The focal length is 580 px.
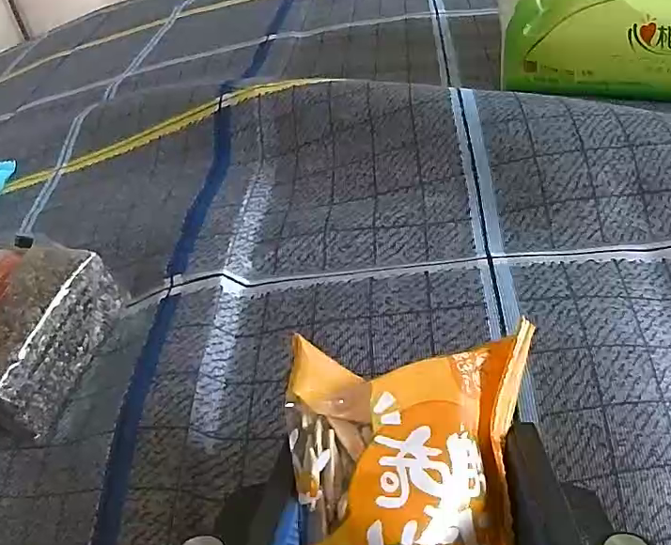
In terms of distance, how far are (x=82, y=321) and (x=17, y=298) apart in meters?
0.024

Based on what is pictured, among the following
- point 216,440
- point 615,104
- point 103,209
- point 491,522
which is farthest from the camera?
point 103,209

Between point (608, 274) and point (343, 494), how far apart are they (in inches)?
4.01

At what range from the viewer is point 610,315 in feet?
0.458

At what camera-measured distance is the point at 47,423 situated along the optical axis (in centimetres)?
15.9

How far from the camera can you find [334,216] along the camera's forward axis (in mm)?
193

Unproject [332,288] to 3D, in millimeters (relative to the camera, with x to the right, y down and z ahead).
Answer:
(-1, 5, 170)

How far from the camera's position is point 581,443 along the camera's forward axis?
0.387 feet

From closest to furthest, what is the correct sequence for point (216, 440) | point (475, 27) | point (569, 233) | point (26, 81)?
point (216, 440)
point (569, 233)
point (475, 27)
point (26, 81)

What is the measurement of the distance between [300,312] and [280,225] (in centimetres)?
4.2

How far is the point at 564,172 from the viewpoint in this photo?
0.570 feet

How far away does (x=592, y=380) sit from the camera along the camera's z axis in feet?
0.417

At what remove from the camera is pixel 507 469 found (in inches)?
3.63

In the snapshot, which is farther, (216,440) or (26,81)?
(26,81)

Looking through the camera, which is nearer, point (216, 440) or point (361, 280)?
point (216, 440)

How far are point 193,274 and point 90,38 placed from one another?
1.310 feet

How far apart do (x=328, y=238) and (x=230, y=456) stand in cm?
7.9

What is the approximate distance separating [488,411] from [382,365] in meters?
0.050

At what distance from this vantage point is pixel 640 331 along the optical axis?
13.4cm

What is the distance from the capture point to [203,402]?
0.151 m

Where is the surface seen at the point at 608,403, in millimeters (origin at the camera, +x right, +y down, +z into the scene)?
(63, 31, 122)

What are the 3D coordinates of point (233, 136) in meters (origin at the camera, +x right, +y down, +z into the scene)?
(-0.045, -0.058, 0.244)

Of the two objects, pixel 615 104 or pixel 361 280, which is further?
pixel 615 104
